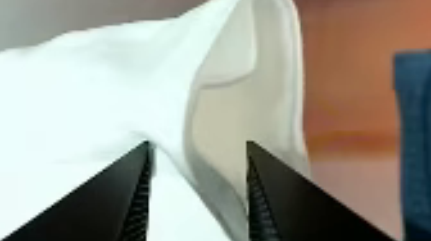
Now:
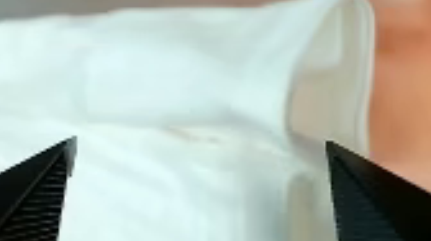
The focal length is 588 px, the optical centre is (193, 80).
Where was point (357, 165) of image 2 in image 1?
on the gripper
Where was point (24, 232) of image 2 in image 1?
on the gripper
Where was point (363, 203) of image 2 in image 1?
on the gripper
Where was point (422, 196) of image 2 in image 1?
on the gripper
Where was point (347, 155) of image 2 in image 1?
on the gripper
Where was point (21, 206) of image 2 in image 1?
on the gripper
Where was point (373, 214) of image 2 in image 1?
on the gripper
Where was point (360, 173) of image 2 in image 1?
on the gripper
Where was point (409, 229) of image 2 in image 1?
on the gripper
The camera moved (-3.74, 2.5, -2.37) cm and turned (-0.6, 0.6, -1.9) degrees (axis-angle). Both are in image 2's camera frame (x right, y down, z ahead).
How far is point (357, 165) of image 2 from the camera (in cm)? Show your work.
Same point in image 1: it moves with the camera, so can't triangulate
Depth ≈ 16.8 cm
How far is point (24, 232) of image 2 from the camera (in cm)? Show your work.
Same point in image 1: it moves with the camera, so can't triangulate
Depth ≈ 15.7 cm
